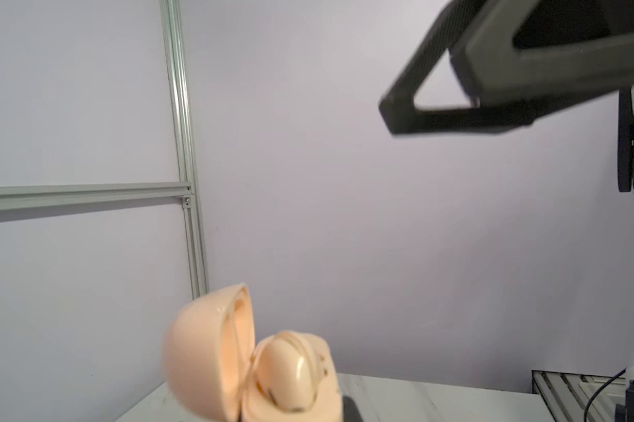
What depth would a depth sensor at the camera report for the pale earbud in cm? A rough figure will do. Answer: Approximately 7cm.
